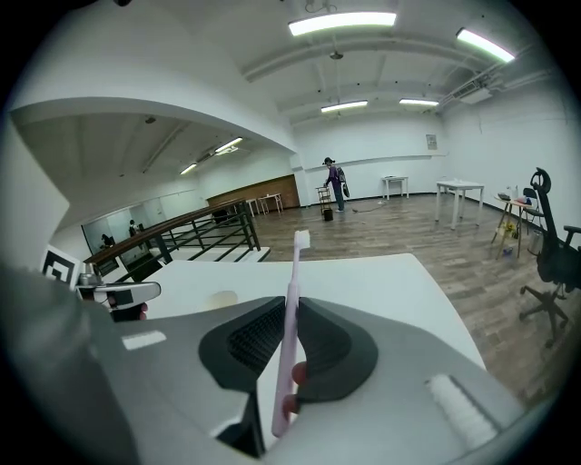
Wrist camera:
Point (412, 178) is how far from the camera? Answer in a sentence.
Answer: Along the camera's viewing axis, point (412, 178) is 3.73m out.
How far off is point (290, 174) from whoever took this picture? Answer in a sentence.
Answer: The photo places point (290, 174) at a depth of 5.12m.
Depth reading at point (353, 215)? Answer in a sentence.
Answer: Point (353, 215) sits 3.23m from the camera.
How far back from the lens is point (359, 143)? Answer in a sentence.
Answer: The camera sees point (359, 143) at a depth of 3.87m.
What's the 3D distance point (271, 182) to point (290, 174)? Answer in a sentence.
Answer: The distance separating point (271, 182) and point (290, 174) is roughly 0.87m.
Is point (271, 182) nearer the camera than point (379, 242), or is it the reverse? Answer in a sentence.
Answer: Between point (379, 242) and point (271, 182), the nearer to the camera turns out to be point (379, 242).
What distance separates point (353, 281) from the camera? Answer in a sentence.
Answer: The depth at point (353, 281) is 0.32m.
